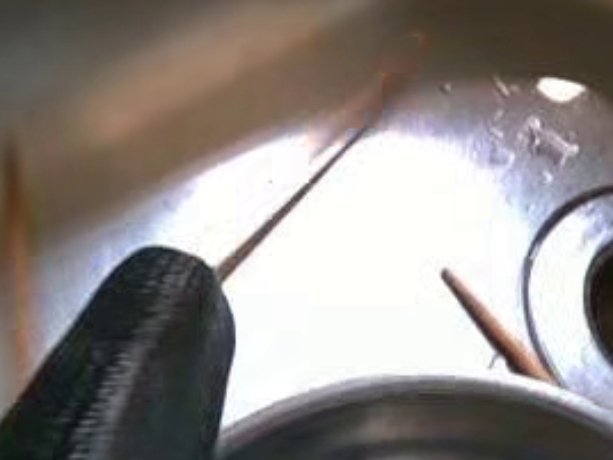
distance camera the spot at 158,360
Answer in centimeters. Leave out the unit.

8.1

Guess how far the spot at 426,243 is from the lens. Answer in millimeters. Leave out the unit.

316

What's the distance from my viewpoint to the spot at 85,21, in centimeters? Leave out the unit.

29.1

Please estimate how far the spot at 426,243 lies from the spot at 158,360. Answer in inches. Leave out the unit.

9.5

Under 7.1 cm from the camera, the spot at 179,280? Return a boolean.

false

